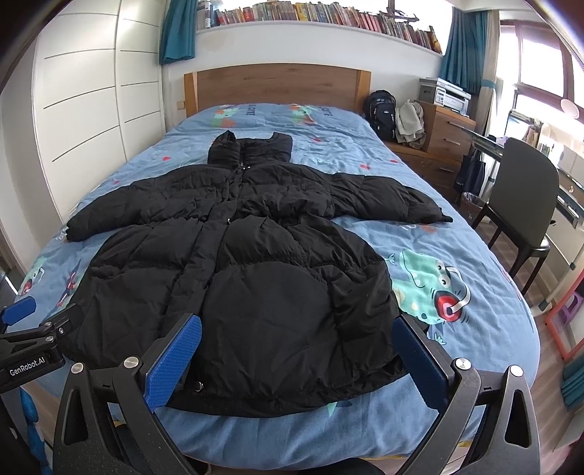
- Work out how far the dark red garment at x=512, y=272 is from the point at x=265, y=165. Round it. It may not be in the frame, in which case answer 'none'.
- none
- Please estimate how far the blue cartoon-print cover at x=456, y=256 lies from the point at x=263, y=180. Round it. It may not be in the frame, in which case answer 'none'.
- 52 cm
